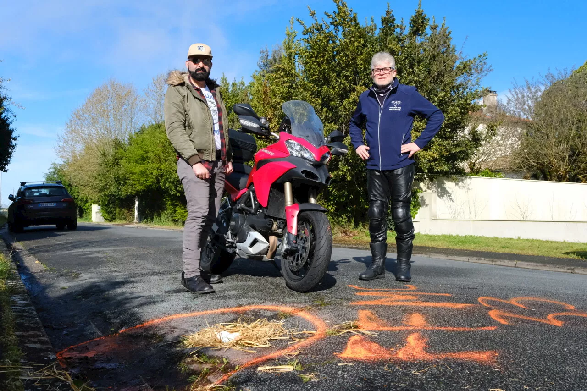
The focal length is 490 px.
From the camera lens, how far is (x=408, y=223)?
5043 mm

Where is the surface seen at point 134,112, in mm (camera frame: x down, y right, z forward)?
(-6987, -13375, 41625)

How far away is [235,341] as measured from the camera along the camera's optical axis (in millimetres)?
2732

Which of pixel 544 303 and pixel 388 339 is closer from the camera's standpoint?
pixel 388 339

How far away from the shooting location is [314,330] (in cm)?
297

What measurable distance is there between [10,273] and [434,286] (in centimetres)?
448

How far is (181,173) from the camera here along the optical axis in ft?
14.8

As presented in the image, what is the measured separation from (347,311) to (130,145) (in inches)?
1477

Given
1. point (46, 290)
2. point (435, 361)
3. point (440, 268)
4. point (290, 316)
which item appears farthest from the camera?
point (440, 268)

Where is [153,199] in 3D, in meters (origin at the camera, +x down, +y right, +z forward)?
(0.23, -8.93, 31.62)

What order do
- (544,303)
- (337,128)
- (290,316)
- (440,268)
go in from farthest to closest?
(337,128) → (440,268) → (544,303) → (290,316)

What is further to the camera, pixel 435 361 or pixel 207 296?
pixel 207 296

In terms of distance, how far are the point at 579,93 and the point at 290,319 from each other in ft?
82.1

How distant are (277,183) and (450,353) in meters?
2.22

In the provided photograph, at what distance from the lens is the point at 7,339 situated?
2.93m

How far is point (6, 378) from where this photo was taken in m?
2.30

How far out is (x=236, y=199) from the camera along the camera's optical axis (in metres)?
4.84

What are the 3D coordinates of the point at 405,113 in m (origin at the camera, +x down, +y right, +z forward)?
(-0.82, 1.12, 4.95)

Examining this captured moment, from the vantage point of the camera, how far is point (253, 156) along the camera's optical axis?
17.1 ft

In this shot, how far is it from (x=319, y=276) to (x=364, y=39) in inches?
523

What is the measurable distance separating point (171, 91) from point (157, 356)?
2.53 metres

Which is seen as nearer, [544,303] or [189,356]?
[189,356]

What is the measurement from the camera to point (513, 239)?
1750 centimetres
